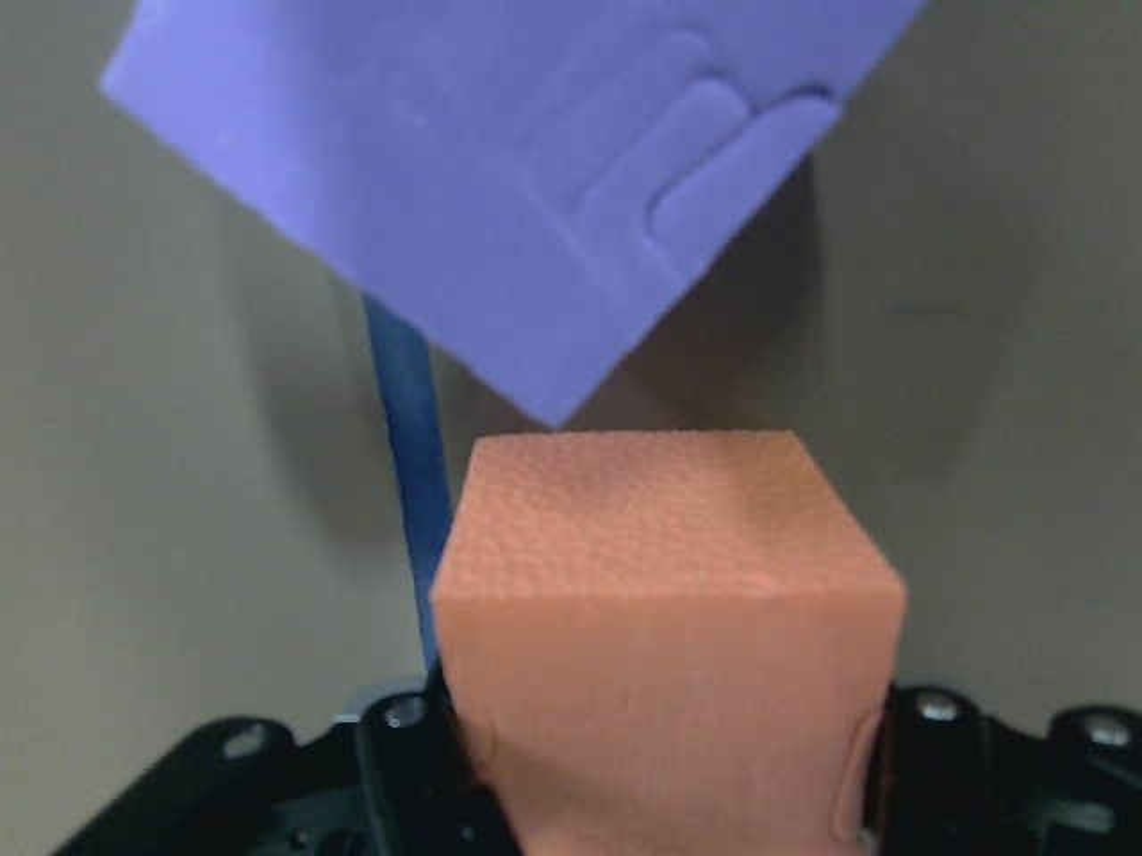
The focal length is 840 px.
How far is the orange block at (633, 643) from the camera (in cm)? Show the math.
Physical span ≈ 5.7 cm
Opposite edges: (441, 643), (894, 643)
Span in pixels = 894 - 441 = 453 px
Depth = focal length × physical span / span in pixels = 840 × 5.7 / 453 = 10.6 cm
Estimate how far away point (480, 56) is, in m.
0.08
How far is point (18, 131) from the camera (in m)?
0.14
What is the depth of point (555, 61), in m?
0.08
